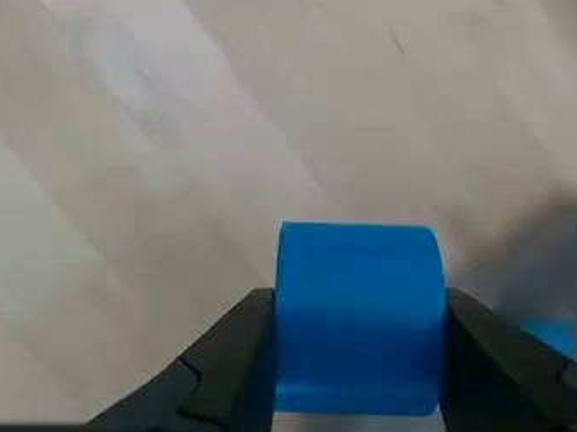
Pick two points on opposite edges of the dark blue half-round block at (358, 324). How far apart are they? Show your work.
Actual span ≈ 3.4 cm
Edges: (356, 411), (362, 226)
Apparent span = √((362 − 356)² + (411 − 226)²) = 185 px
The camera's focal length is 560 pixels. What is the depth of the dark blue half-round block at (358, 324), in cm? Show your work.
Distance = focal length × actual span / apparent span = 560 × 3.4 / 185 = 10.3 cm
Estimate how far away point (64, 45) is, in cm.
23.0
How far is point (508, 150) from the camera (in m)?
0.26
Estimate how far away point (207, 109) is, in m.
0.24
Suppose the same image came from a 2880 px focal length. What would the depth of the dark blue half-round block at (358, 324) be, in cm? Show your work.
Distance = focal length × actual span / apparent span = 2880 × 3.4 / 185 = 52.9 cm
